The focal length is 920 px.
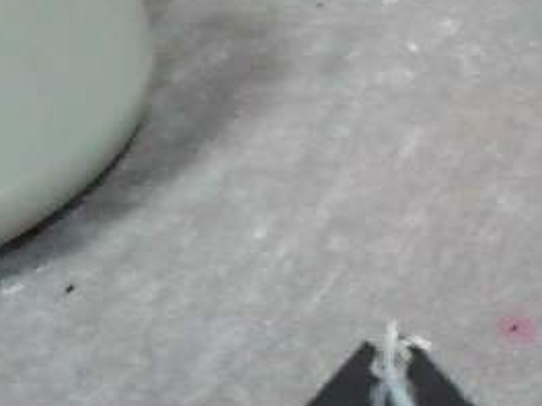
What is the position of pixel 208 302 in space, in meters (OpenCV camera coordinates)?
(-0.021, 0.034, 0.326)

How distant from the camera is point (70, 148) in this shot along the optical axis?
350 millimetres

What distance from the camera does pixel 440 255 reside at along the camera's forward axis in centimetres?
32.3

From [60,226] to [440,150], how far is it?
15.4 cm

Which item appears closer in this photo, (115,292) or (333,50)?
(115,292)

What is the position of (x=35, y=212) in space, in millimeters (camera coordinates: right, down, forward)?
(-84, 3, 351)

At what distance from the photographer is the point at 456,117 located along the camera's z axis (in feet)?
1.290

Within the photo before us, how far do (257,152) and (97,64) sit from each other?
0.254 feet

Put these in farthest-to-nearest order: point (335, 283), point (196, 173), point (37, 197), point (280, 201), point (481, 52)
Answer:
1. point (481, 52)
2. point (196, 173)
3. point (280, 201)
4. point (37, 197)
5. point (335, 283)

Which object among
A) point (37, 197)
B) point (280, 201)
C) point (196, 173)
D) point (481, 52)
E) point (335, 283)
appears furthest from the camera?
point (481, 52)

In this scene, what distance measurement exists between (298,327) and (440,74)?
0.171 m

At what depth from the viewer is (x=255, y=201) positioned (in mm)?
369

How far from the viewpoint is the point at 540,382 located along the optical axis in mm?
268

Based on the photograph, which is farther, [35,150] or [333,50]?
[333,50]

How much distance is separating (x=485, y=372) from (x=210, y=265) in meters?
0.112

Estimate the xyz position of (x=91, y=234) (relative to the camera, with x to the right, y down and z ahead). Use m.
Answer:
(-0.068, 0.012, 0.370)

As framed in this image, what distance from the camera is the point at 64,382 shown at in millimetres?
307

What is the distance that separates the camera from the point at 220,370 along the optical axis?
29.8cm

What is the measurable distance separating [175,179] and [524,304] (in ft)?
0.527

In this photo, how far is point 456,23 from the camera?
1.530ft

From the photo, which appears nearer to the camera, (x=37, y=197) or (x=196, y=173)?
(x=37, y=197)

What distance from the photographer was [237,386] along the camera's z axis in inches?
11.49

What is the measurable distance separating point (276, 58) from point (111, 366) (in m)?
0.208
